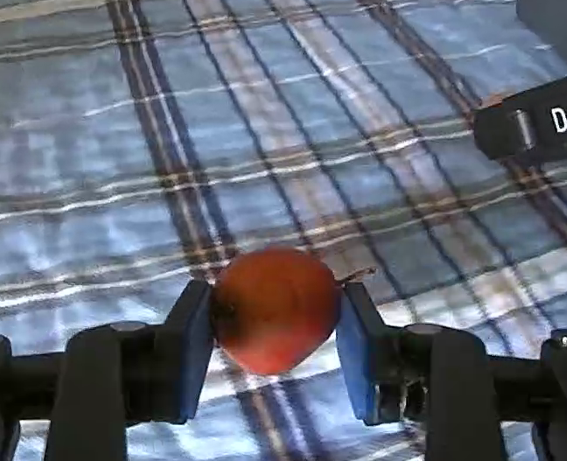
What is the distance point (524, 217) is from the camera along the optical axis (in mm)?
226

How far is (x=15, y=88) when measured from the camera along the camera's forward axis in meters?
0.260

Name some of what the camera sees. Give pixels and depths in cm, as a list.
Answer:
- red fruit (273,320): 14.0 cm
- plaid cloth (15,121): 24.7 cm

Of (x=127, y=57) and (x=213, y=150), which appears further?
(x=127, y=57)

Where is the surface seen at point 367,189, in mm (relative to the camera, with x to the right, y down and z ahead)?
(30, -15, 233)

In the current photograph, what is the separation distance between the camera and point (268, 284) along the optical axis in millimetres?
141

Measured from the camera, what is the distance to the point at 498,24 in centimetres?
31.7

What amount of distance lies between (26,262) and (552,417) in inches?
6.63

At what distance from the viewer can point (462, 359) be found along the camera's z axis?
0.307ft

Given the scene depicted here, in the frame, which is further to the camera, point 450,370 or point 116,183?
point 116,183

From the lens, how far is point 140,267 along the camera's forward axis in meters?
0.204

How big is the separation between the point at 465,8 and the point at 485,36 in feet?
0.098

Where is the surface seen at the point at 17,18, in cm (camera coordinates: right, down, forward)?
(-13.3, -10.3, 29.4)

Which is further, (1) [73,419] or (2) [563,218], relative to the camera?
(2) [563,218]

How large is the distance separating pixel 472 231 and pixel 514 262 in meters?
0.019

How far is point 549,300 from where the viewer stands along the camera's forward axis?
0.665 feet

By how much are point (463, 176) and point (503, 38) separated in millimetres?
111

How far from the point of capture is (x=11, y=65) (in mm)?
270
